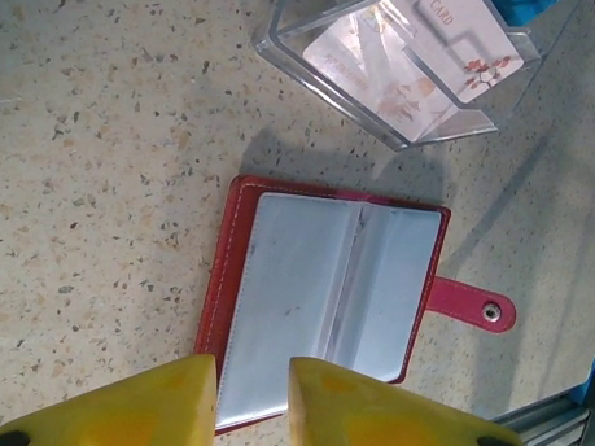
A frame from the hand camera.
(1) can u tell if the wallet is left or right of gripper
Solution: Right
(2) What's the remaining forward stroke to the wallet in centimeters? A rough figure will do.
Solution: About 11 cm
